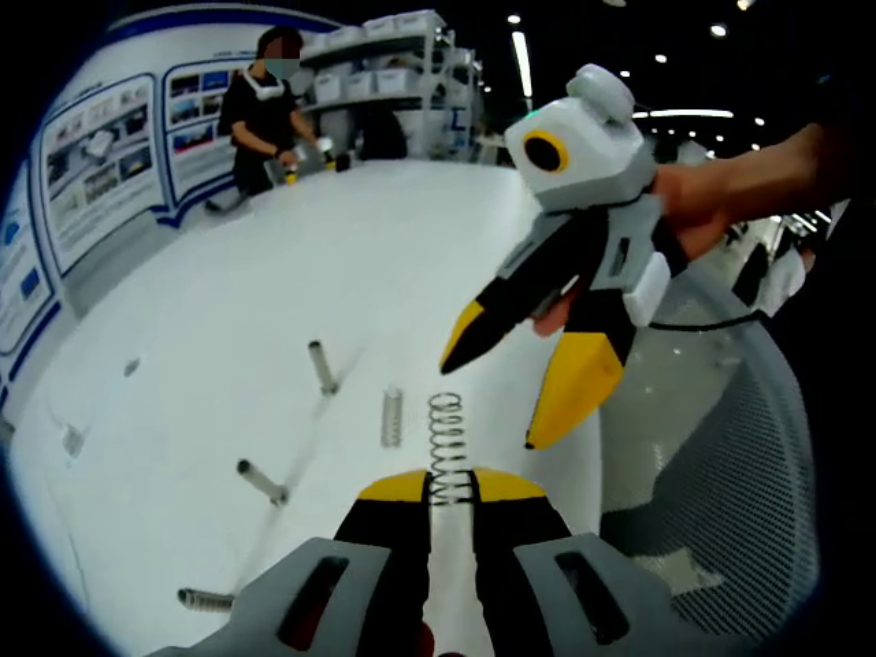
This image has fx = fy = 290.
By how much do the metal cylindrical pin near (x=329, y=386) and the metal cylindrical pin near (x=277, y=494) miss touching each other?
9.6cm

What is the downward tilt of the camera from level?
40 deg

